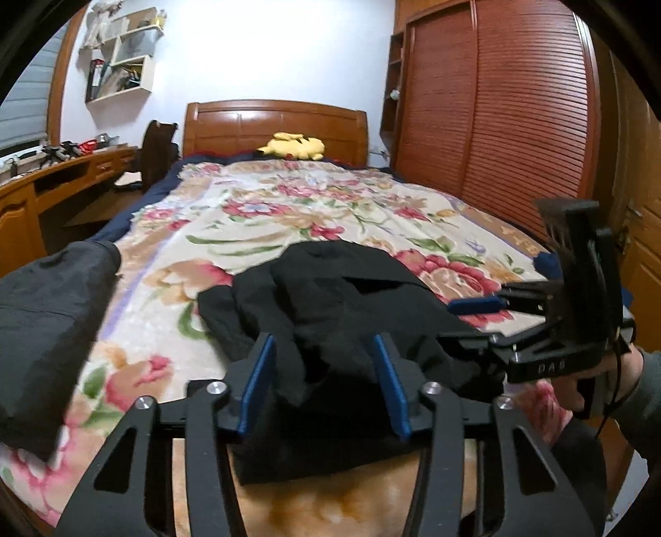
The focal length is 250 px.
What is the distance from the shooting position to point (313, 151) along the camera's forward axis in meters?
1.585

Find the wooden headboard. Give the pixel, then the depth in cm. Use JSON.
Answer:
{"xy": [273, 124], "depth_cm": 158.7}

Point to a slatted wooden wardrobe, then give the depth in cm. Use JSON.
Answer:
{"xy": [496, 103], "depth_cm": 81.6}

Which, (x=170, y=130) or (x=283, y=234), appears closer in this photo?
(x=283, y=234)

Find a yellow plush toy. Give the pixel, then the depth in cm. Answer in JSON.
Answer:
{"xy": [293, 146], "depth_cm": 155.1}

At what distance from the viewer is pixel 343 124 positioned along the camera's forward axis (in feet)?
5.756

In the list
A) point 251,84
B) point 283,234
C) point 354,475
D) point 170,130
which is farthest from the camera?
point 251,84

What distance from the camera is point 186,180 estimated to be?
1.068m

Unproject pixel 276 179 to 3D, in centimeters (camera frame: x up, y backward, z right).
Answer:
(47.6, -114.4, -23.9)

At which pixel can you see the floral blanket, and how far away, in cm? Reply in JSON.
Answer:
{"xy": [289, 207], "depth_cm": 74.8}

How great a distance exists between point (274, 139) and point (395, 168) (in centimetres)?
88.9

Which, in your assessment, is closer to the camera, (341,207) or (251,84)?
(341,207)

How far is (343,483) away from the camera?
141 mm

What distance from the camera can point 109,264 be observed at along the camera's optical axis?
29.1cm

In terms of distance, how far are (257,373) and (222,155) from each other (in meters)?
1.811

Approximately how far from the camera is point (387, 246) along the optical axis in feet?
1.876

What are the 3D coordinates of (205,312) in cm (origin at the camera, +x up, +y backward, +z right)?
(-3.9, -28.0, -14.4)

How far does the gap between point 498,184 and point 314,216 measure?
924 mm

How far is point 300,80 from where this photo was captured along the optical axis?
1532mm

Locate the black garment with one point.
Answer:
(331, 289)

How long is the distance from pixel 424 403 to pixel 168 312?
1.053ft

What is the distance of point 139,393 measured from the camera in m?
0.176
